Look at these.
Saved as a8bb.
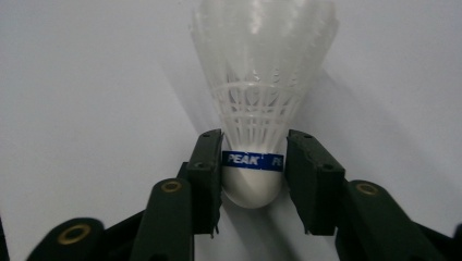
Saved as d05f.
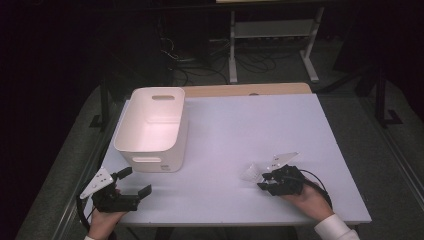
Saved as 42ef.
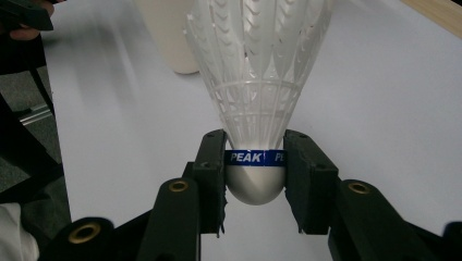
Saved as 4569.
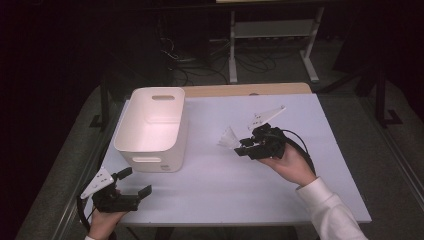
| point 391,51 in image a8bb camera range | 13.2 cm |
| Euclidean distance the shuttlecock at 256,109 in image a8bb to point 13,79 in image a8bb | 15.3 cm |
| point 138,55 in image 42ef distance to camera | 33.3 cm |
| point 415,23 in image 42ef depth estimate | 32.0 cm |
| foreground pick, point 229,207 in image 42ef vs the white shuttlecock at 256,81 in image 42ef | the white shuttlecock at 256,81 in image 42ef |
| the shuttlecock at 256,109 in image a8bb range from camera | 7.7 cm |
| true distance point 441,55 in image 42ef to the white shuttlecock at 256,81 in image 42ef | 33.9 cm |
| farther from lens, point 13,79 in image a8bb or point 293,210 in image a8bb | point 13,79 in image a8bb |
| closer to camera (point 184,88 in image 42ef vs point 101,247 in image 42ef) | point 101,247 in image 42ef |
